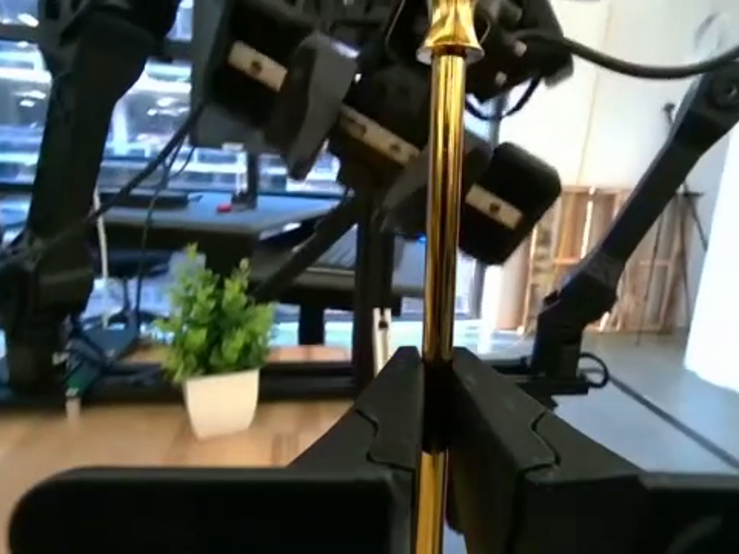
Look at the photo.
which nearer the spot at pixel (142,397) vs the spot at pixel (645,319) ... the spot at pixel (142,397)
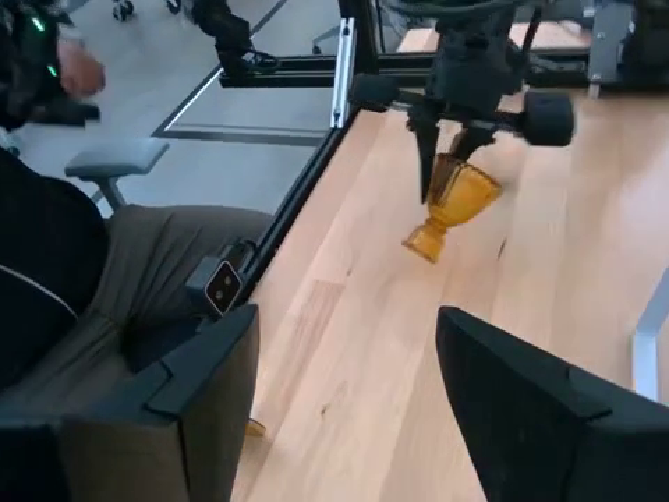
which nearer the spot at pixel (342,158) vs the spot at pixel (183,84) ... the spot at pixel (342,158)
